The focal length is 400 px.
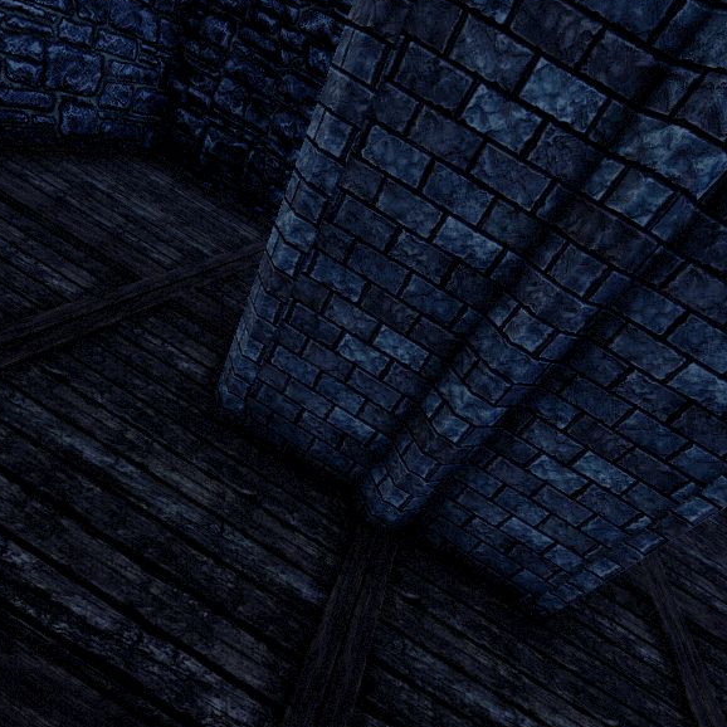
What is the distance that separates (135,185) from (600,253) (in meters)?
6.15

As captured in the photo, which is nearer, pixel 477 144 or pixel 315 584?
pixel 477 144

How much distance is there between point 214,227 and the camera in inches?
231

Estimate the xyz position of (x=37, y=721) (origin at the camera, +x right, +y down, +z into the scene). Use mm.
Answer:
(-1319, 1446, 1632)

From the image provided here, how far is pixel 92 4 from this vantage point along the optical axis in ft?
16.6

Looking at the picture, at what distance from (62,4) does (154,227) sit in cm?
270

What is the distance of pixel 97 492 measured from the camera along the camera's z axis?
2421mm

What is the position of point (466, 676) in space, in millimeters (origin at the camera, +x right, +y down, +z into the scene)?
(658, 2004, 2581)

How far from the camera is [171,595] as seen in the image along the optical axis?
2.19 m

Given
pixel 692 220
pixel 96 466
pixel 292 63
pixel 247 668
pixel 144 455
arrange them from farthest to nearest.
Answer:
pixel 292 63 > pixel 144 455 > pixel 96 466 > pixel 247 668 > pixel 692 220

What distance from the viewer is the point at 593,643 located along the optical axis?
324 centimetres

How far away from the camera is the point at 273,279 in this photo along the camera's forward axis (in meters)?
2.63

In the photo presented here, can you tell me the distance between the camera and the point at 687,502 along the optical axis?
8.03ft

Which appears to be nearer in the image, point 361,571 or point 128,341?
point 361,571

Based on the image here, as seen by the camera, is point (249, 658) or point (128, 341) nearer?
point (249, 658)

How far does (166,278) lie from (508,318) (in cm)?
364

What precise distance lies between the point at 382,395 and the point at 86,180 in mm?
5128

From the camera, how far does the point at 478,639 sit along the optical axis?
2.81m

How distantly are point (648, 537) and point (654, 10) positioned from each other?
285 centimetres

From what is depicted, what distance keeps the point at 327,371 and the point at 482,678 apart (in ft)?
7.38

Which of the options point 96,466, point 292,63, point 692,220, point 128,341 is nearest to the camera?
point 692,220

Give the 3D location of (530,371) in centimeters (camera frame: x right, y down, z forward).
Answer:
(93, 4, 223)

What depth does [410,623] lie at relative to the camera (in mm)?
2679
